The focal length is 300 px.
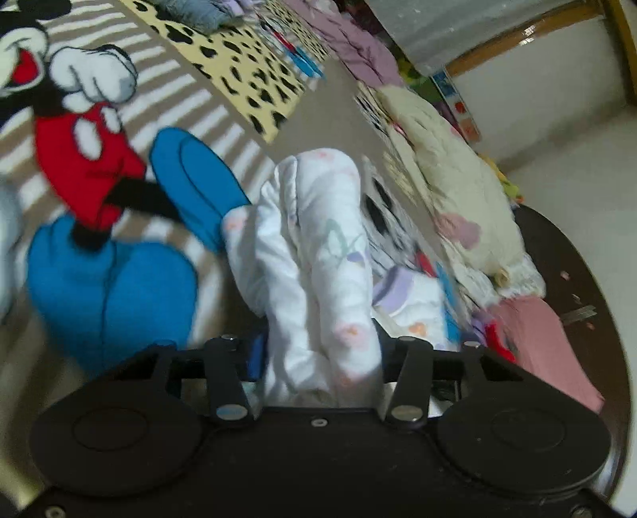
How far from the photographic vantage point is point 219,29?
30.5 centimetres

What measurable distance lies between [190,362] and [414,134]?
102.0cm

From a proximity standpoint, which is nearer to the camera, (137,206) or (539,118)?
(137,206)

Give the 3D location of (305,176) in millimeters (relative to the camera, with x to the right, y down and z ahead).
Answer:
(-7, -38, 138)

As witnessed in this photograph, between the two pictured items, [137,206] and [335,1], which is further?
[335,1]

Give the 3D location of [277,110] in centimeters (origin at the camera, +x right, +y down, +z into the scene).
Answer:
(-5.3, -17.9, 33.0)

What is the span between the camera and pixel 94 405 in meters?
0.05

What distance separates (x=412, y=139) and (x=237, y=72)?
78.6 centimetres

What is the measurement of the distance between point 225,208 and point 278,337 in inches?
4.56

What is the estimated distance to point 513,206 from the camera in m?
1.34

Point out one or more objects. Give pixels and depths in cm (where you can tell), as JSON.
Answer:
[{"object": "brown cartoon mouse rug", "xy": [120, 166], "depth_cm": 13.8}, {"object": "white garment", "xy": [319, 254], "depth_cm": 12.0}, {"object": "pink cloth", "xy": [544, 343], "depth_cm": 75.3}, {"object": "dark round wooden board", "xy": [589, 287]}, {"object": "cream puffy blanket", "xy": [453, 187], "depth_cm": 83.2}]

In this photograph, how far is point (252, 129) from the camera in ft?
0.88

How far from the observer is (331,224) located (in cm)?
12.3

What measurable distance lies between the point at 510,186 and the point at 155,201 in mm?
1709

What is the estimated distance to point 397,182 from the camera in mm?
681

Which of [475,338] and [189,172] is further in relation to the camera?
[475,338]

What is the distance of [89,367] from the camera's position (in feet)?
0.30

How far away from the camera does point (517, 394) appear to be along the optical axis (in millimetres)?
57
